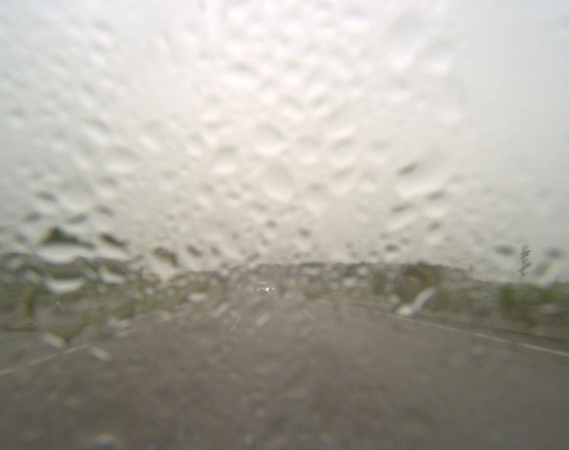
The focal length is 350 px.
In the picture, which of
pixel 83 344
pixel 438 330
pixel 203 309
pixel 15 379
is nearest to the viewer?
pixel 15 379

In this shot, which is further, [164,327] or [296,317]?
[296,317]

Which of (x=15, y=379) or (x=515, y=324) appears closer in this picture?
(x=15, y=379)

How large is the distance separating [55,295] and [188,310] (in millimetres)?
23802

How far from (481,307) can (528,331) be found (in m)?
2.30

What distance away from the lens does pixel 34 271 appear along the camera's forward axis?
37.8m

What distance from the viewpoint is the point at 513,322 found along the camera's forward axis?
1029 cm

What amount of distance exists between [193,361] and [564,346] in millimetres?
8703

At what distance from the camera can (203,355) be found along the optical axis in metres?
8.15

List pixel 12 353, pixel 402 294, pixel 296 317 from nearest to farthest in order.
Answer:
pixel 12 353
pixel 296 317
pixel 402 294

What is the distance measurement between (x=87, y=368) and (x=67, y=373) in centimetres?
48

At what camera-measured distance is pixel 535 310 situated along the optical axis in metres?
10.4

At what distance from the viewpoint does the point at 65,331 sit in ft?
44.4

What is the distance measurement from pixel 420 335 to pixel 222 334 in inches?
256

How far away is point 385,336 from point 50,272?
148 ft

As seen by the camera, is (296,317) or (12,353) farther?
(296,317)

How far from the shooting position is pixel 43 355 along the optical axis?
8388 mm

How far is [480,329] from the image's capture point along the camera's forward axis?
11.4 meters

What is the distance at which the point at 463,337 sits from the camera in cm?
1027

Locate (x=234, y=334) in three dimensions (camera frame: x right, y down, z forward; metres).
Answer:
(-1.82, 3.87, 11.85)

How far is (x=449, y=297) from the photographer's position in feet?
48.7

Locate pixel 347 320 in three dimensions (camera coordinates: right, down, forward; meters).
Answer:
(2.76, 4.28, 15.25)

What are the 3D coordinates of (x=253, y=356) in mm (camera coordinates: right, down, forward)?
(-744, 3064, 7727)
